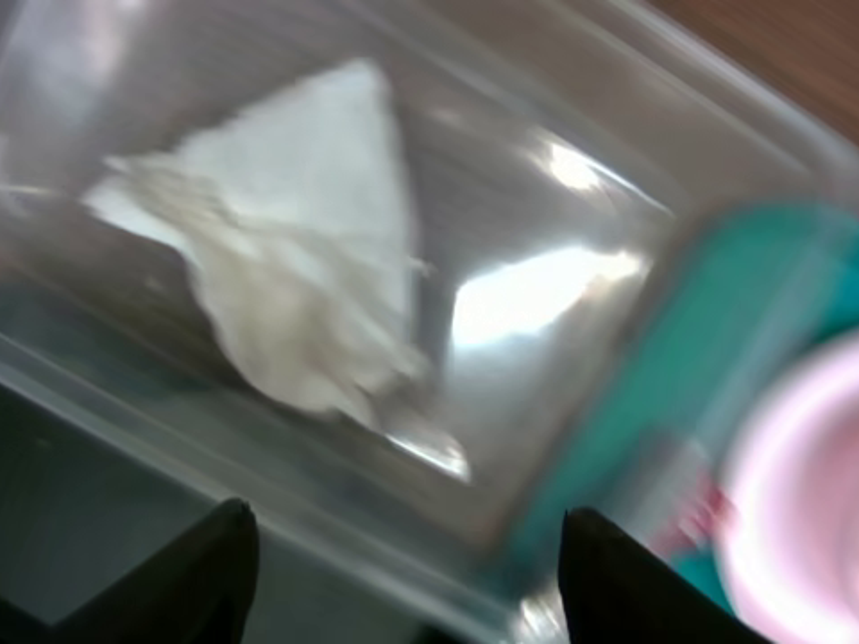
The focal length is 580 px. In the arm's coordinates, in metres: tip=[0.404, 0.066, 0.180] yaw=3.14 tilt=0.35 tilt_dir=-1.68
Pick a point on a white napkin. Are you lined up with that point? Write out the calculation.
White napkin: pixel (276, 195)
Spot straight below the gripper: (396, 365)
Gap right in the picture ≈ -0.049 m
Gap up in the picture ≈ 0.069 m
Picture right, in the arm's axes = (cos(yaw), sin(yaw)) = (cos(3.14), sin(3.14)) = (-1.000, 0.002)
Picture up, in the arm's axes = (-sin(yaw), cos(yaw)) = (-0.002, -1.000)
Move = gap right × picture right + gap up × picture up = -0.049 × (-1.000, 0.002) + 0.069 × (-0.002, -1.000) = (0.049, -0.069) m
Target = tip + move = (0.404, 0.066) + (0.049, -0.069) = (0.453, -0.003) m
Distance to move = √(0.049² + (-0.069)²) = 0.085 m
Lined up (within 0.02 m)? 0.085 ≥ 0.02, so no
